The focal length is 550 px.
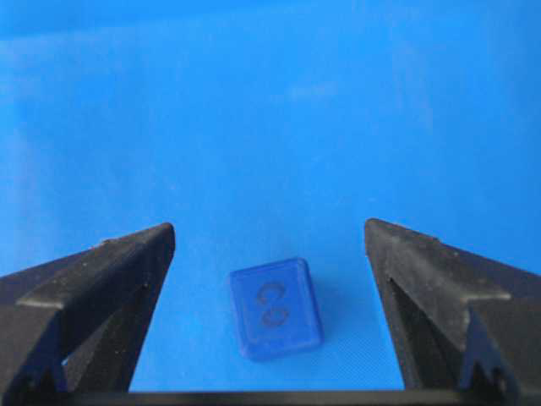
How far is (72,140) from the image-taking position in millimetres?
342

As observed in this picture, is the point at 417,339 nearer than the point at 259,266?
Yes

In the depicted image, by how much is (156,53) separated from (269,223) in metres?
0.14

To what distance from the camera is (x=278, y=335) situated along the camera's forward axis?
25.0 cm

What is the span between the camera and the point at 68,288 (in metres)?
0.10

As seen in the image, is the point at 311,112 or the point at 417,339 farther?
the point at 311,112

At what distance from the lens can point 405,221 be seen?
30.6 cm

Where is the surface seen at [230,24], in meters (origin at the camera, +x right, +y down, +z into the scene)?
(-0.025, -0.121, 0.360)

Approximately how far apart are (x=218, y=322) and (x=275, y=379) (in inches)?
1.68

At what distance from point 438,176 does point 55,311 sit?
0.856 ft

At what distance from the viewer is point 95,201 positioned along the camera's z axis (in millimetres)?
325

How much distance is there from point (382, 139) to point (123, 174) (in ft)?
0.51

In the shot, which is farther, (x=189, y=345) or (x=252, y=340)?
(x=189, y=345)

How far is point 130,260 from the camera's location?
0.12 metres

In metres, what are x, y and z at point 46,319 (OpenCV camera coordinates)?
(-0.035, 0.017, 0.086)

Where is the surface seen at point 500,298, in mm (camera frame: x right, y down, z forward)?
(38, 14, 90)

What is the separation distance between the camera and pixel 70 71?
359mm

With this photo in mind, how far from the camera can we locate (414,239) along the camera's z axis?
129 mm

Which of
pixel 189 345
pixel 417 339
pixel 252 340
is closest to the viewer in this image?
pixel 417 339

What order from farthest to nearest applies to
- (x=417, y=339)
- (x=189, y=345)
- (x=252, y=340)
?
1. (x=189, y=345)
2. (x=252, y=340)
3. (x=417, y=339)

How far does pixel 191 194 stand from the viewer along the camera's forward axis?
1.059ft

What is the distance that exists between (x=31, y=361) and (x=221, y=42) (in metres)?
0.30

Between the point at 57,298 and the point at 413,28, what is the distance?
0.31 meters
